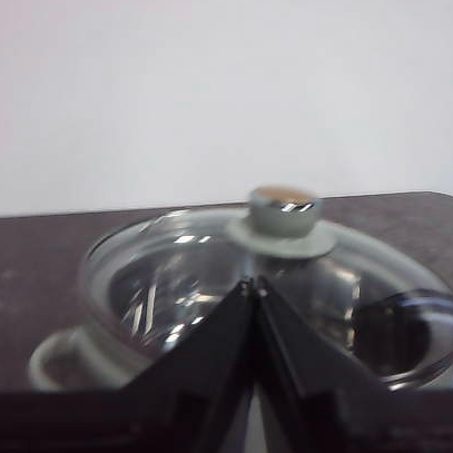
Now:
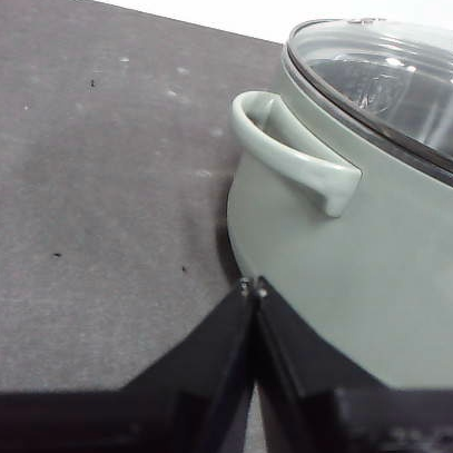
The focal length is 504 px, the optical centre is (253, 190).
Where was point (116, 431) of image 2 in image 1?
on the gripper
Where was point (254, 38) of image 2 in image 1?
[82, 214]
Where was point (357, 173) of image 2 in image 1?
hidden
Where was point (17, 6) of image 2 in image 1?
out of view
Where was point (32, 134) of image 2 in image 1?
out of view
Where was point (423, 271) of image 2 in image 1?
out of view
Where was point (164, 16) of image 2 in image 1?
out of view
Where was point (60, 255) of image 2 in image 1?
out of view
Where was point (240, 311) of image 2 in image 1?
on the gripper
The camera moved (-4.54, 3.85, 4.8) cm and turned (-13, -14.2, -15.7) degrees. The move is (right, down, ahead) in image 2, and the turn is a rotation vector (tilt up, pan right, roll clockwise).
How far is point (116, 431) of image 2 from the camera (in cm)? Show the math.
Same point in image 1: it moves with the camera, so can't triangulate
Depth by eye ~ 5.3 cm
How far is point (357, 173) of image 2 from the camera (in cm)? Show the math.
Same point in image 1: hidden, so can't triangulate
Depth by eye ~ 21.6 cm
